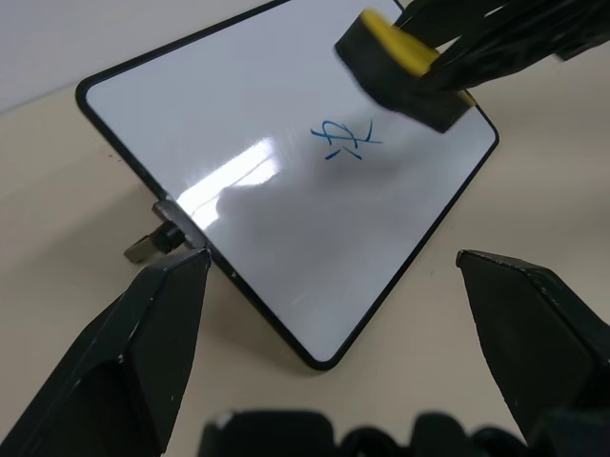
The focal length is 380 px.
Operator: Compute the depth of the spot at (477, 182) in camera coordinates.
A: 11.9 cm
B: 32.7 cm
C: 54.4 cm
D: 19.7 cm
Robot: B
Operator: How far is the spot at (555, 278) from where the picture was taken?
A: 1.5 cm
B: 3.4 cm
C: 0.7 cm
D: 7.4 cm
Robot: D
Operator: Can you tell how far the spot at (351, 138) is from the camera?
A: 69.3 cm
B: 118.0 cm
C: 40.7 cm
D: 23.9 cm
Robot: D
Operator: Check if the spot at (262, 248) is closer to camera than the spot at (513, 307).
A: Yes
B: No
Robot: B
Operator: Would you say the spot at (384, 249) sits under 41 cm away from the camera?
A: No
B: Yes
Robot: B
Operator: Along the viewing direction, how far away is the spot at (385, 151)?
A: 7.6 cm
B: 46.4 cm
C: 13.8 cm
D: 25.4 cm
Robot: D
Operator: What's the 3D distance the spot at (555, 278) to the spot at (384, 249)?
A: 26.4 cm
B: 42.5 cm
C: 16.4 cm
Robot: C
